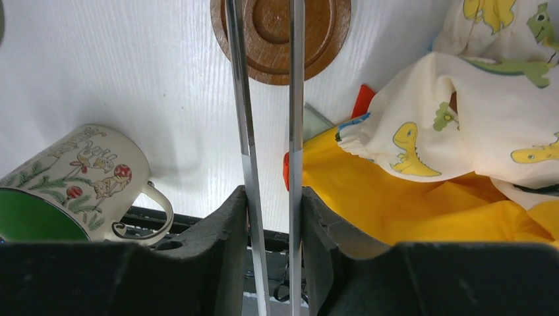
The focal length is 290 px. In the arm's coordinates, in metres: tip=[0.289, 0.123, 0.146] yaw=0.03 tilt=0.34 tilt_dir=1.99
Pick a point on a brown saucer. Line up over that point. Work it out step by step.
Brown saucer: at (327, 18)
Spot straight below the gripper: (295, 96)
Offset right in the image: about 0.022 m
Offset up in the image: about 0.068 m
Image right, in the arm's axes = (cos(yaw), sin(yaw)) = (cos(0.03), sin(0.03)) = (1.000, 0.030)
Image up, in the arm's axes = (-sin(yaw), cos(yaw)) = (-0.030, 1.000)
Move = offset right * image right + offset up * image up = 0.022 * (1.000, 0.030) + 0.068 * (-0.030, 1.000) = (0.020, 0.069) m
New position = tip + move = (0.289, 0.123) + (0.020, 0.069) = (0.309, 0.192) m
Length of the move = sqrt(0.020^2 + 0.069^2) = 0.072 m
Lined up already (within 0.02 m)? 0.072 >= 0.02, so no
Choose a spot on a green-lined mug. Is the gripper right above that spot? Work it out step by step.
Green-lined mug: at (70, 192)
Spot straight below the gripper: (295, 96)
Offset right in the image: about -0.186 m
Offset up in the image: about -0.062 m
Image right, in the arm's axes = (cos(yaw), sin(yaw)) = (cos(0.03), sin(0.03)) = (1.000, 0.030)
Image up, in the arm's axes = (-sin(yaw), cos(yaw)) = (-0.030, 1.000)
Move = offset right * image right + offset up * image up = -0.186 * (1.000, 0.030) + (-0.062) * (-0.030, 1.000) = (-0.184, -0.068) m
New position = tip + move = (0.289, 0.123) + (-0.184, -0.068) = (0.105, 0.055) m
Length of the move = sqrt((-0.184)^2 + (-0.068)^2) = 0.196 m
Lined up (within 0.02 m)? 0.196 >= 0.02, so no
